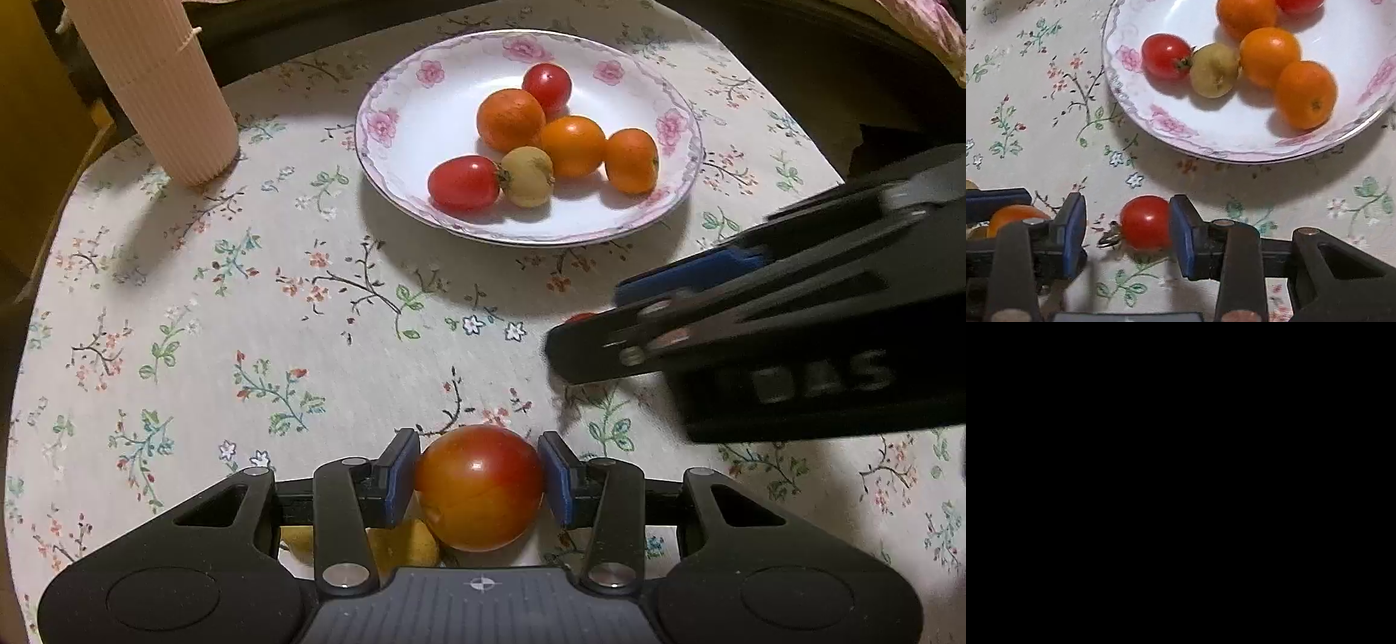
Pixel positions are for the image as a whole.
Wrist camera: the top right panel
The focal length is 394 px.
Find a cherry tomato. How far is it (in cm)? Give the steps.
Location: (1146, 222)
Endpoints: (1144, 195), (1146, 251)
Size in the image = √((1146 − 1144)² + (251 − 195)²) = 56 px
Actual size ≈ 2.8 cm
Depth = focal length × actual size / size in the image = 394 × 2.8 / 56 = 19.7 cm
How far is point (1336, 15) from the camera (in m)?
0.207
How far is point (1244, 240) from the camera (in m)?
0.087
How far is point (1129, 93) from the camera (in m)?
0.210
